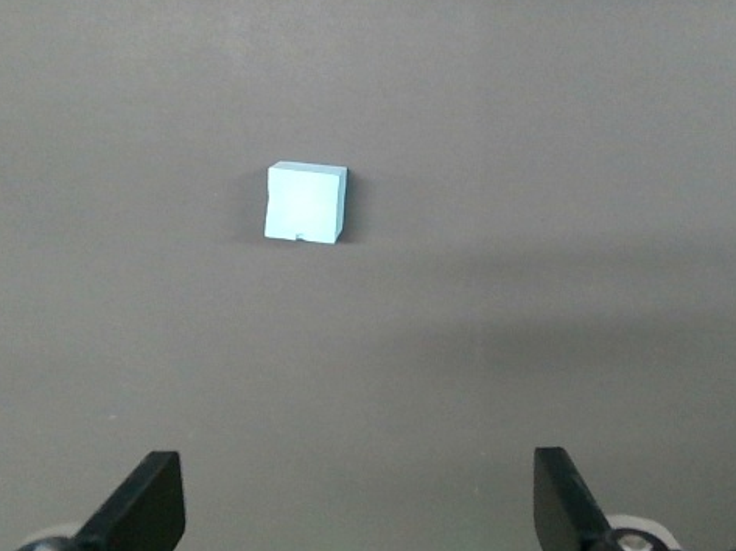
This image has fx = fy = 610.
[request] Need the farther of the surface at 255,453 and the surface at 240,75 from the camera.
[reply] The surface at 255,453
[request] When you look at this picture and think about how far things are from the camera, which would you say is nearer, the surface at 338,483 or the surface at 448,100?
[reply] The surface at 448,100
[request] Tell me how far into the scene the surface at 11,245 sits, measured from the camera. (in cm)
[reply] 59.2 centimeters
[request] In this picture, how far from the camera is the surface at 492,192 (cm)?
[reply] 55.1 centimeters
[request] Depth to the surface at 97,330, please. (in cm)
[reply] 61.0 centimeters
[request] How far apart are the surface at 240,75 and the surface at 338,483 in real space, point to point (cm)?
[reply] 41.6 centimeters
